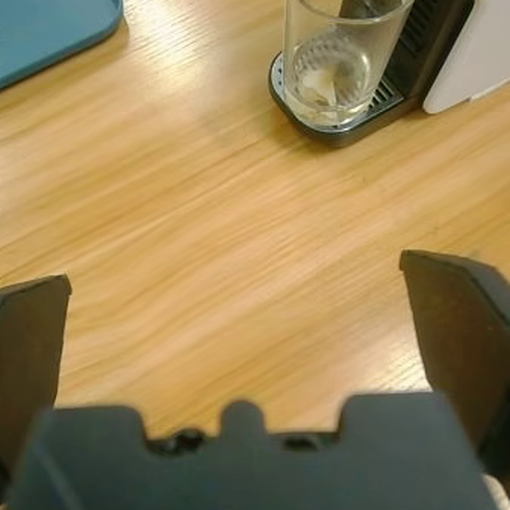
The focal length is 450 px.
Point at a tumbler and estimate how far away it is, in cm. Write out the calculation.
Location: (348, 24)
Edges: (285, 21), (403, 27)
Size in pixels = sqrt((403 - 285)^2 + (27 - 21)^2) = 118 px
Physical size ≈ 6.6 cm
Distance = focal length * physical size / size in pixels = 450 * 6.6 / 118 = 25.2 cm
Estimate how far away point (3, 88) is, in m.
0.35
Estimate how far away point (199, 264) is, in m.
0.31
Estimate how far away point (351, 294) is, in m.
0.30
